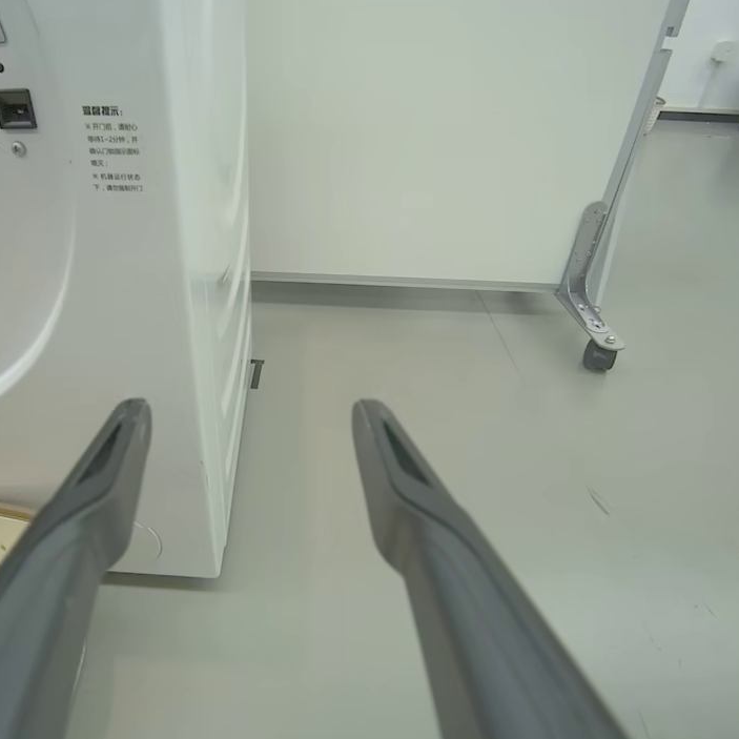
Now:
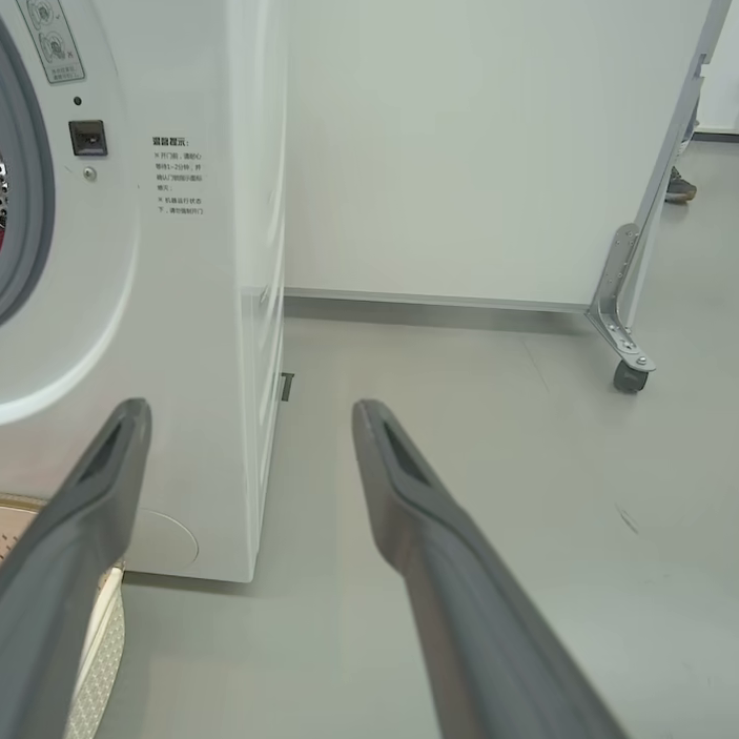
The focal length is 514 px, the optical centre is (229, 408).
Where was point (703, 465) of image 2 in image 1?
[671, 443]
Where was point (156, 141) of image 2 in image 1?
[86, 110]
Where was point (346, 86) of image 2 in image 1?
[309, 61]
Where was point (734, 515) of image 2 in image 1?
[701, 493]
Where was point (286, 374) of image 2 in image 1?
[255, 361]
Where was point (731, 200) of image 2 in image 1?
[696, 178]
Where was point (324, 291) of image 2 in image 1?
[293, 275]
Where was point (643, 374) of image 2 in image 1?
[612, 353]
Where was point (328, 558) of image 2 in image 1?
[298, 549]
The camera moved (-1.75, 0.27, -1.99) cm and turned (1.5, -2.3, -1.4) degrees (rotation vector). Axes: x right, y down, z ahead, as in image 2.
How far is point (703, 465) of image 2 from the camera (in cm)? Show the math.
Match in image 1: (671, 443)
Lens distortion: too large to triangulate
Estimated depth ≈ 65.5 cm
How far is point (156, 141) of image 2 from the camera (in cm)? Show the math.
Match in image 1: (86, 110)
Lens distortion: small
Without the rotation = (86, 110) rotated by (-1.5, 2.3, 1.4) degrees = (117, 127)
Shift in x = 117 − 156 = -39 px
Pixels from centre = 117 − 229 = -112 px
Depth = (focal length × move right − pixels from centre × move ahead) / shift = (514 × (-1.75) − (-112) × (-1.99)) / (-39) = (-899.5 − 222.88) / (-39) = -1122.38 / (-39) = 28.8 cm
